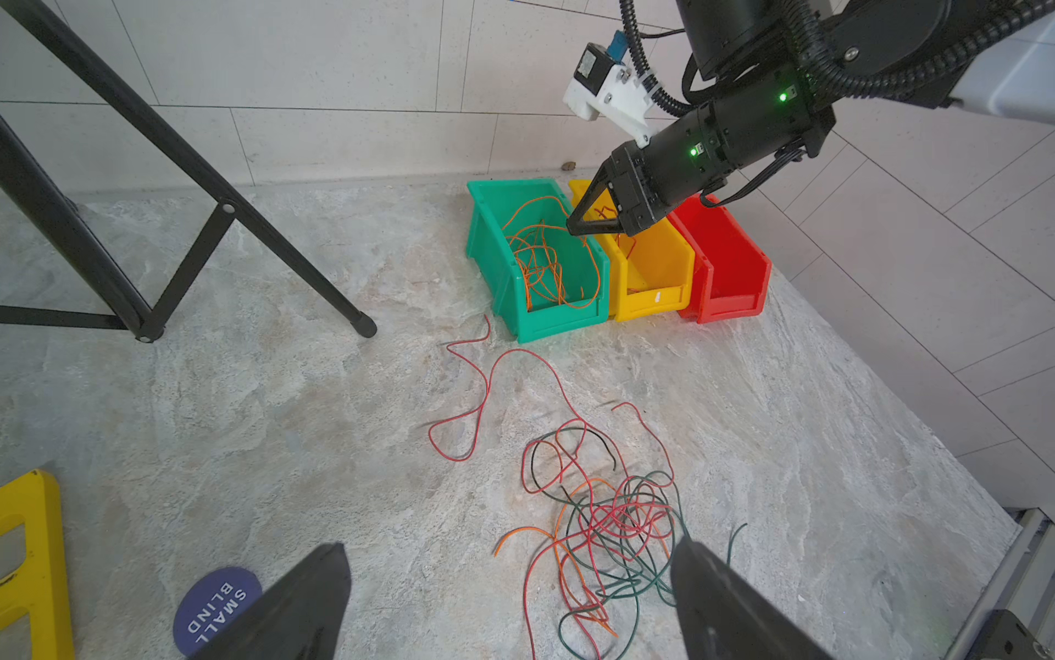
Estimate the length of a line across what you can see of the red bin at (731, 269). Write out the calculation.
Real size ≈ 16.2 cm
Opposite edges: (716, 208), (728, 318)
Size in pixels = √((728 − 716)² + (318 − 208)²) = 111 px
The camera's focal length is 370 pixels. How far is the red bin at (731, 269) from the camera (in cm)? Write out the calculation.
Depth = focal length × real size / size in pixels = 370 × 16.2 / 111 = 54.0 cm
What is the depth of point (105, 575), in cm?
23.2
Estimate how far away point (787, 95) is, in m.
0.255
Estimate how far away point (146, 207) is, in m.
0.383
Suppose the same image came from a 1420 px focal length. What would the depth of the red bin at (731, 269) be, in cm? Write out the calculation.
Depth = focal length × real size / size in pixels = 1420 × 16.2 / 111 = 207.2 cm
